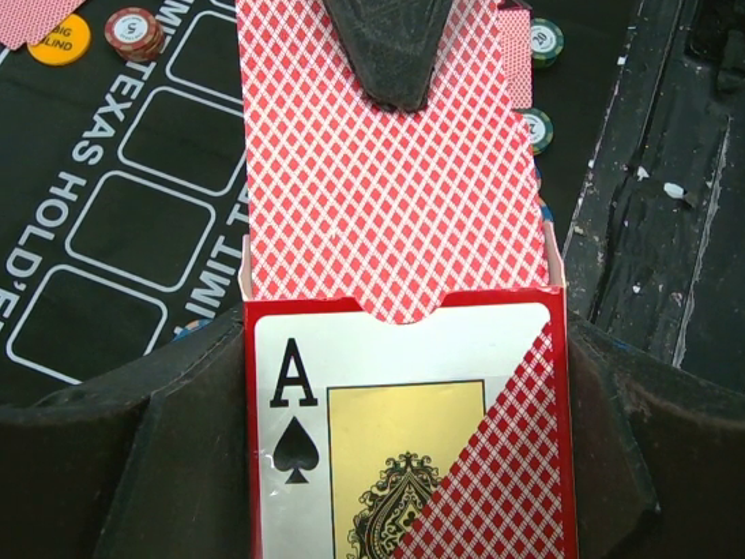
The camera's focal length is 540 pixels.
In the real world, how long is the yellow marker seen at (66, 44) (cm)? 4.7 cm.
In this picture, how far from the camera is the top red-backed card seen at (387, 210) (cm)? 11.4 cm.
